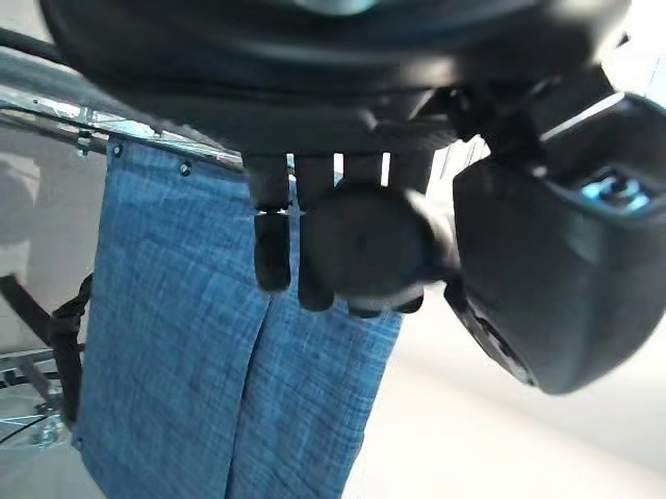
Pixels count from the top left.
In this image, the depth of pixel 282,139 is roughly 0.073 m.
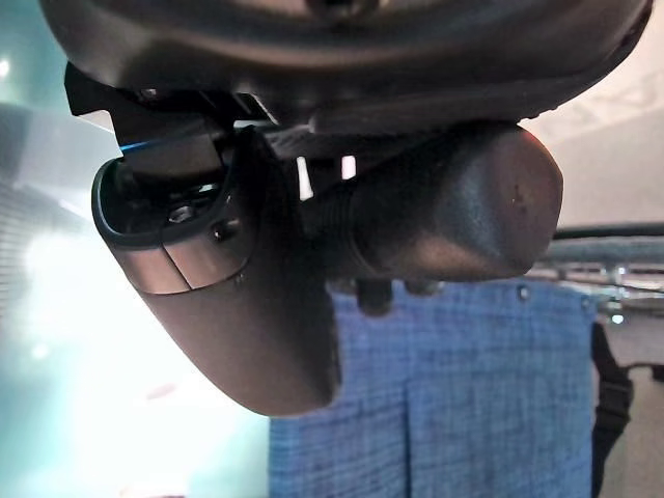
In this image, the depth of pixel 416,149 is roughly 0.068 m.
